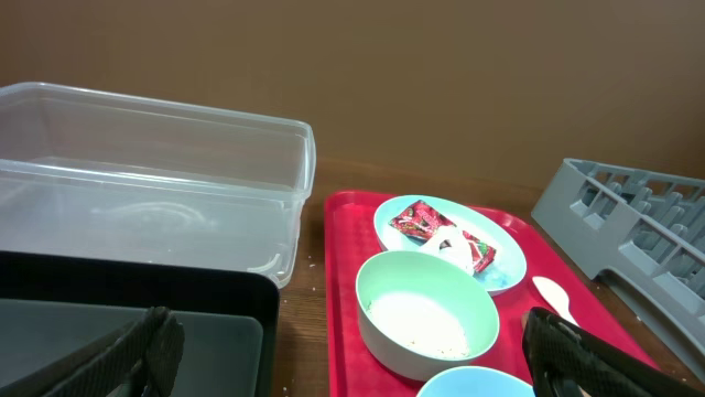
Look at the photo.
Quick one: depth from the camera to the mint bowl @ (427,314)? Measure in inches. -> Roughly 13.1 inches
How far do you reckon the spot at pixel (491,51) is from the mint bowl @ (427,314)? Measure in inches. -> Roughly 16.5 inches
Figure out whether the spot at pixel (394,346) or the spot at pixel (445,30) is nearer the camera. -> The spot at pixel (394,346)
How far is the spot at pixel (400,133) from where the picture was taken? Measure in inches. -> Roughly 23.7 inches
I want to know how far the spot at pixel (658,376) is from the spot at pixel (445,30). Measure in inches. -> Roughly 21.6 inches
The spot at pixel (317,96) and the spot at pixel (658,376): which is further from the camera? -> The spot at pixel (317,96)
